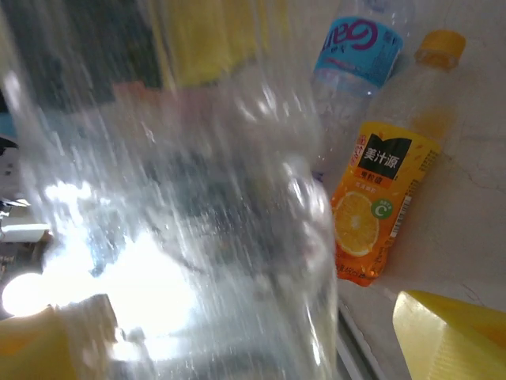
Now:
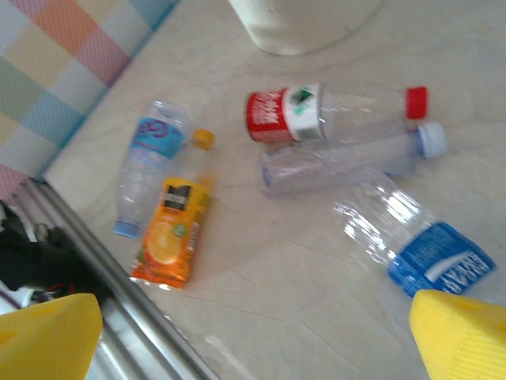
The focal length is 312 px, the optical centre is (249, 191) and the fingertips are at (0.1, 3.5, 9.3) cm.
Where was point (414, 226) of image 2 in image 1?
out of view
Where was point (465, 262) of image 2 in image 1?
out of view
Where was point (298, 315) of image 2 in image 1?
out of view
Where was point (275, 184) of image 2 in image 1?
out of view
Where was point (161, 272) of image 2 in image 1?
[348, 266]
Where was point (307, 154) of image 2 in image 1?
out of view
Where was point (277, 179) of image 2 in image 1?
out of view
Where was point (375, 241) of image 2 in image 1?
out of view
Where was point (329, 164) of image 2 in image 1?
out of view
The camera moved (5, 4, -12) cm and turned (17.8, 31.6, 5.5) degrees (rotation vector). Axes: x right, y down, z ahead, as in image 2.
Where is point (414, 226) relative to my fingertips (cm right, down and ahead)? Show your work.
In image 1: out of view, so can't triangulate
Depth ~ 28.3 cm
Right of the camera ~ 15.2 cm
Down from the camera ~ 3.2 cm
From the fingertips = (right, down, depth) - fingertips = (15.2, 3.2, 28.3) - (0.1, 3.5, 9.3) = (15.1, -0.3, 19.0) cm
Would closing now pinch that exact spot? no
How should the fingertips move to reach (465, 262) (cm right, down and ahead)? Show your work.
In image 1: out of view, so can't triangulate
Depth ~ 21.1 cm
Right of the camera ~ 14.8 cm
Down from the camera ~ 4.9 cm
From the fingertips = (right, down, depth) - fingertips = (14.8, 4.9, 21.1) - (0.1, 3.5, 9.3) = (14.7, 1.4, 11.8) cm
Would closing now pinch that exact spot? no
